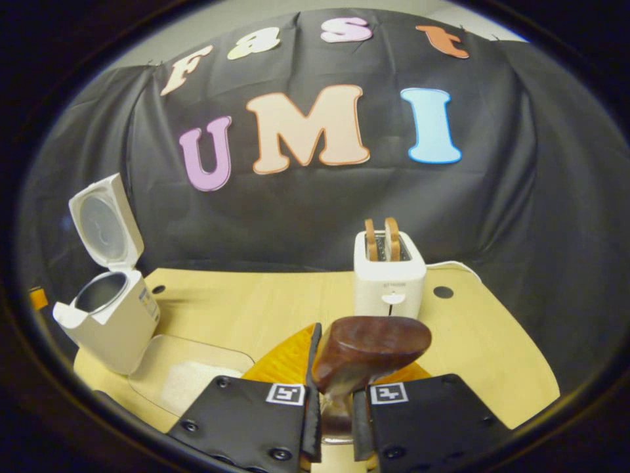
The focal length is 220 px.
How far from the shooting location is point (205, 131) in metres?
0.618

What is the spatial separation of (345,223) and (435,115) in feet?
1.651

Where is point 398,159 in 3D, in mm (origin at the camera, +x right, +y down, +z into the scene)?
(235, -257, 542)

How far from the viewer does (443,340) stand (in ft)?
1.019

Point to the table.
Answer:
[258,302]

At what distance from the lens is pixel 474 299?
40.4 cm

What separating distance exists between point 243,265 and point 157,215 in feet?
1.687

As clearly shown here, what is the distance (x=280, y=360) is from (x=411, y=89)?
30.56 inches

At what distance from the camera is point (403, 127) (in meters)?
0.508

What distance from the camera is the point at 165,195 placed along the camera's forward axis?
73.4 cm

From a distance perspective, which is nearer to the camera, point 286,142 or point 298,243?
point 286,142

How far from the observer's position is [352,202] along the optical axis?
0.625 m

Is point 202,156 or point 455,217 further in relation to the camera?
point 202,156

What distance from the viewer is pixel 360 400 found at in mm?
60

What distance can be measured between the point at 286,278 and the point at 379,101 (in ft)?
2.209

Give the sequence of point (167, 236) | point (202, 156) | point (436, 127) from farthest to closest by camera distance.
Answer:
point (167, 236) → point (202, 156) → point (436, 127)

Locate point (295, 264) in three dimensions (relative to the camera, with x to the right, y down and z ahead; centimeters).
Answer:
(-7.1, 11.4, 76.1)

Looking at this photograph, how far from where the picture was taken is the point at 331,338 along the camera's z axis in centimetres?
6.2
